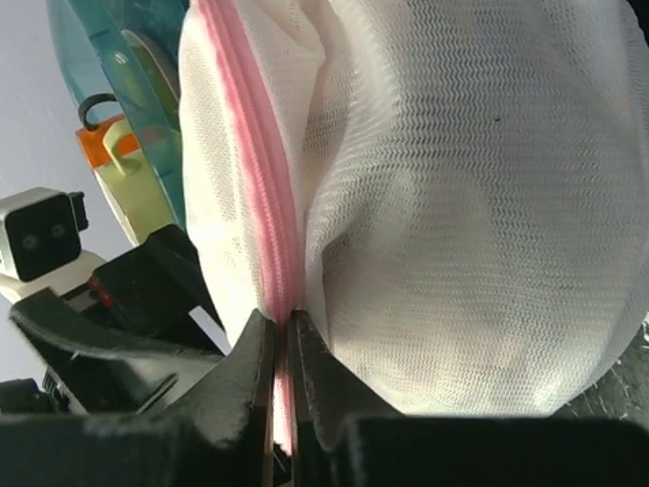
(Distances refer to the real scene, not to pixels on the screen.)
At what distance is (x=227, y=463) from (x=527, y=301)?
101 millimetres

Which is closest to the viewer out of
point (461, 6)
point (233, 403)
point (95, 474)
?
point (95, 474)

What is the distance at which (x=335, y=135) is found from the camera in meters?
0.13

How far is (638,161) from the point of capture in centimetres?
12.5

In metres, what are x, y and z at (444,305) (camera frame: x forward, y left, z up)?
(0.130, -0.029, -0.015)

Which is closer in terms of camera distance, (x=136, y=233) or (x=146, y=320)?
(x=146, y=320)

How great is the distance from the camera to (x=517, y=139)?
0.384ft

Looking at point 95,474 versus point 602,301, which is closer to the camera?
point 95,474

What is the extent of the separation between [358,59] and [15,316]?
0.667ft

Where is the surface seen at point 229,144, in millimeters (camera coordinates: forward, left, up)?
(129, 23, 24)

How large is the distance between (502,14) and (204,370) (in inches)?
6.46

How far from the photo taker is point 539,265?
125mm

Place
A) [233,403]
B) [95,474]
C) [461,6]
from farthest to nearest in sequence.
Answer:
[461,6]
[233,403]
[95,474]

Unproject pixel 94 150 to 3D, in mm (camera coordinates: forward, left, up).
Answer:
(519, 231, 93)

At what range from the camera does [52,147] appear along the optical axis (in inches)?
28.94

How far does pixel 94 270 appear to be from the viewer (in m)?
0.30

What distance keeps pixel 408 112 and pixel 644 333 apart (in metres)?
0.13

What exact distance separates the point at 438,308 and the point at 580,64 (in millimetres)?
64

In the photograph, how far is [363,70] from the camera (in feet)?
0.39

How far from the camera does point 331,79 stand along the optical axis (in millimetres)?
128

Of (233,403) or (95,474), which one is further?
(233,403)

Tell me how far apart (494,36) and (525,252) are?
48mm

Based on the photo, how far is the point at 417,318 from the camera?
5.25 inches
